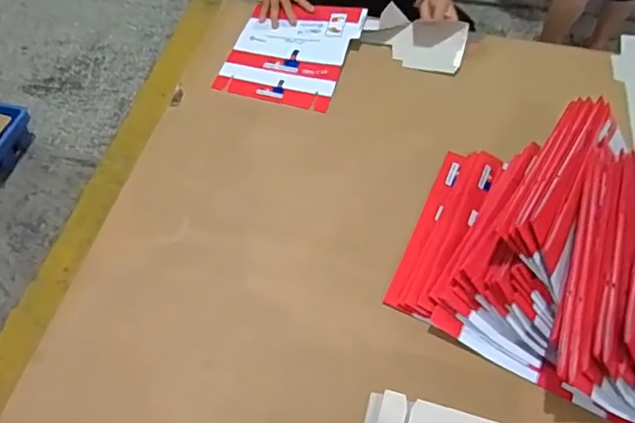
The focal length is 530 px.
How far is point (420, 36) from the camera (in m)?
1.075
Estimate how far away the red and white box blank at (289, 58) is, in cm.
108.8
